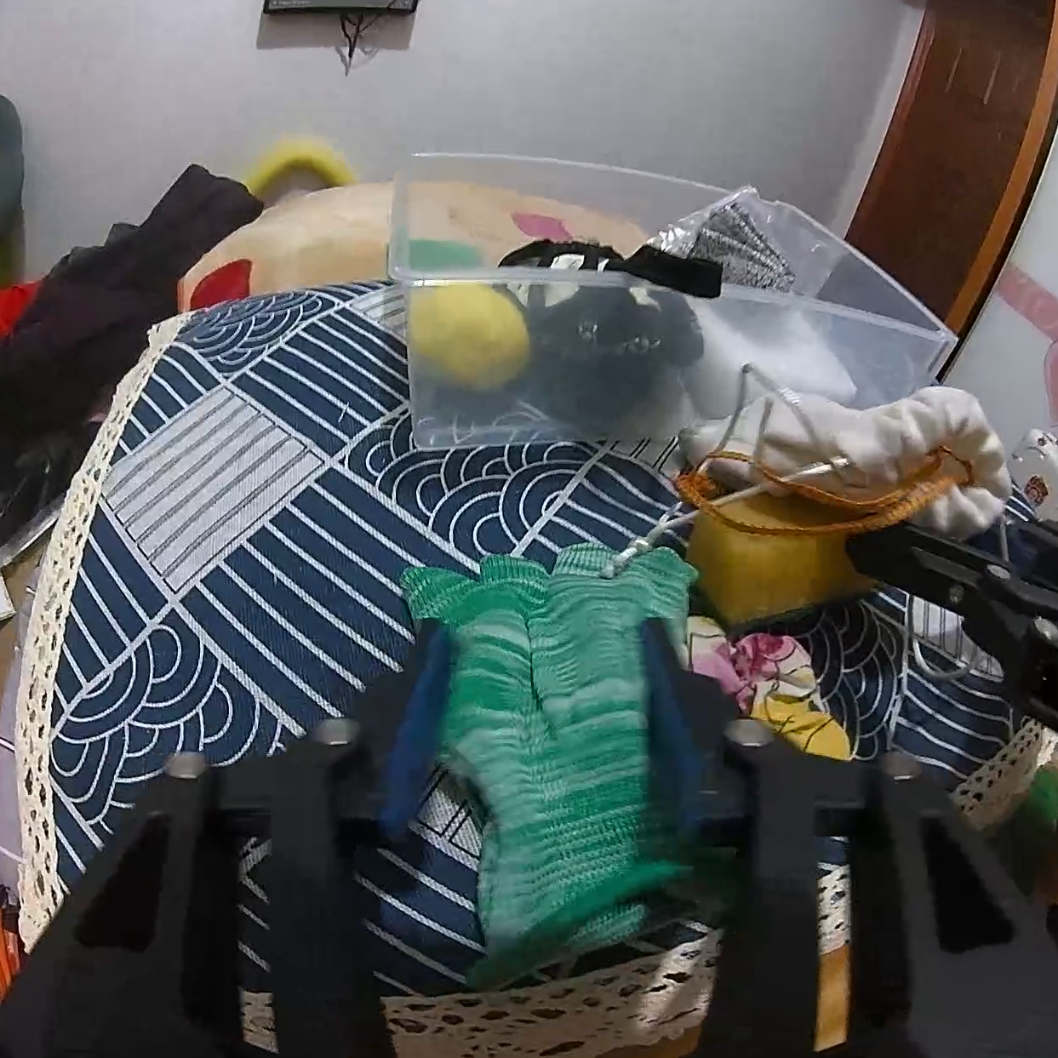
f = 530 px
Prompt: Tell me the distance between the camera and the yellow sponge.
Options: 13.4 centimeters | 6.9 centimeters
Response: 13.4 centimeters

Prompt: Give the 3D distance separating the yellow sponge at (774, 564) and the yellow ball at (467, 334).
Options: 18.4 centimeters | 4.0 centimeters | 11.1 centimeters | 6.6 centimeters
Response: 11.1 centimeters

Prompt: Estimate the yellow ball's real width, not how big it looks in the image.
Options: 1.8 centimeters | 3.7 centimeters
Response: 3.7 centimeters

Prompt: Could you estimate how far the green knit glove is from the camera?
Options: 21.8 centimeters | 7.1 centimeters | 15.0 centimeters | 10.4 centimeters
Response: 10.4 centimeters

